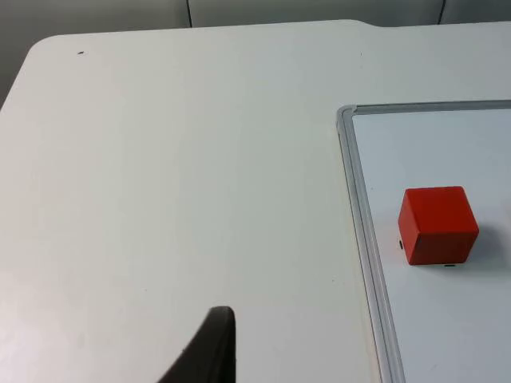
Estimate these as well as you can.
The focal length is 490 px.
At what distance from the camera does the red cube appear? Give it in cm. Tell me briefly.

It's 40.7 centimeters away.

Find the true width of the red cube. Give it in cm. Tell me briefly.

Roughly 7.3 centimeters.

